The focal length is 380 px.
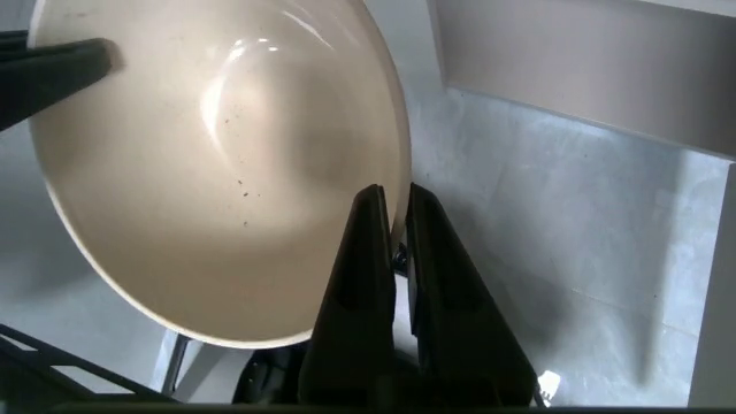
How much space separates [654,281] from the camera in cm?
57.1

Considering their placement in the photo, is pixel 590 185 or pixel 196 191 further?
pixel 590 185

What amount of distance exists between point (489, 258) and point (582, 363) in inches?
8.94

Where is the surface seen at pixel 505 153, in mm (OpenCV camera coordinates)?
(231, -91, 629)

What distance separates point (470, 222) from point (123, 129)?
0.566 meters

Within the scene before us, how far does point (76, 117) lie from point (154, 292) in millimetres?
93

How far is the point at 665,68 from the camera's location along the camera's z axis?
47.3 centimetres

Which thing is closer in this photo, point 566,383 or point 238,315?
point 238,315

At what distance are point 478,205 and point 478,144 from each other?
0.105 meters

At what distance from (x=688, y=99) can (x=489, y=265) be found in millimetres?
356

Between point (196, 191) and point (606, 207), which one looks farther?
point (606, 207)

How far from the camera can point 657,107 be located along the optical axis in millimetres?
480

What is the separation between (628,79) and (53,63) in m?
0.587

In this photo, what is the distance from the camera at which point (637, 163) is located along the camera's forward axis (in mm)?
566

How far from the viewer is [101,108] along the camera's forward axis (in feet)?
0.592

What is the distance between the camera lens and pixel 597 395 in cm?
61.5

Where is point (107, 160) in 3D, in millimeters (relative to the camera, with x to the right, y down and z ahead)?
(-128, -23, 182)

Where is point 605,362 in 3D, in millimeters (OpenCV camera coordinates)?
(386, 254, 606)

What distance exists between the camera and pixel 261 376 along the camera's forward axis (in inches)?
22.35

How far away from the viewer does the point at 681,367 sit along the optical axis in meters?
0.573

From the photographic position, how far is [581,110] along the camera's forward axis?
19.90 inches
